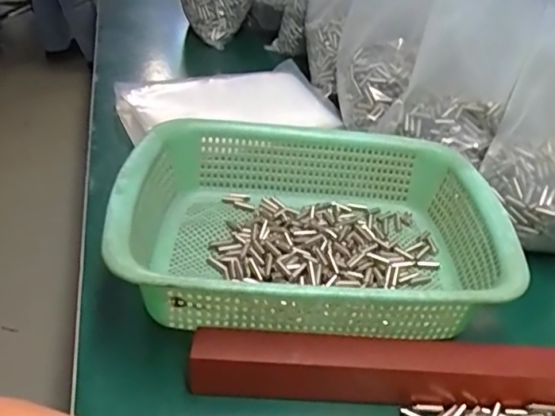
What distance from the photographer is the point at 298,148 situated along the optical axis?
50.3cm

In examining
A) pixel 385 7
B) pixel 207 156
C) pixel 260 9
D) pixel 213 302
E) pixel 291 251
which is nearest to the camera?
pixel 213 302

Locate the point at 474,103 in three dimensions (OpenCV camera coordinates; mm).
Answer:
(198, -105, 520)

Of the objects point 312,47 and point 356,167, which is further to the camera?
point 312,47

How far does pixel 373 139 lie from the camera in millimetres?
507

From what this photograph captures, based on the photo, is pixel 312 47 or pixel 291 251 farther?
pixel 312 47

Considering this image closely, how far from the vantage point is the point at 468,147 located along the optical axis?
1.705ft

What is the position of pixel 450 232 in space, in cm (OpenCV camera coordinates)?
(15.8, 2.2, 47.5)

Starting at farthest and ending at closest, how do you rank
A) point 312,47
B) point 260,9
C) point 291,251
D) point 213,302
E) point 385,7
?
point 260,9 > point 312,47 > point 385,7 > point 291,251 > point 213,302

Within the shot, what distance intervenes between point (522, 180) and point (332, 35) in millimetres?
366

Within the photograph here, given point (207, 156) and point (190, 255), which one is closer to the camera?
point (190, 255)

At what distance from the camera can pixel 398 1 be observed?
61.6 centimetres

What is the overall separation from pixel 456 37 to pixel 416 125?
9.3cm

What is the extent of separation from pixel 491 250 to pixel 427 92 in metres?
0.206

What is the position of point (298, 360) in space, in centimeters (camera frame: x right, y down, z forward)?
(1.3, 9.7, 34.2)

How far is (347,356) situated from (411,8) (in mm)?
438

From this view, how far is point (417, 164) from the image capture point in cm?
50.9

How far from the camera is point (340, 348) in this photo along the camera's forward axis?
351 millimetres

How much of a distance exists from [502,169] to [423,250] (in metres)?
0.104

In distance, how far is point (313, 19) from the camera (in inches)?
29.18

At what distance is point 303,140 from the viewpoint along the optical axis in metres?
0.500

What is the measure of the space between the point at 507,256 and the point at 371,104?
301 millimetres

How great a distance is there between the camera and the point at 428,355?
0.349 metres
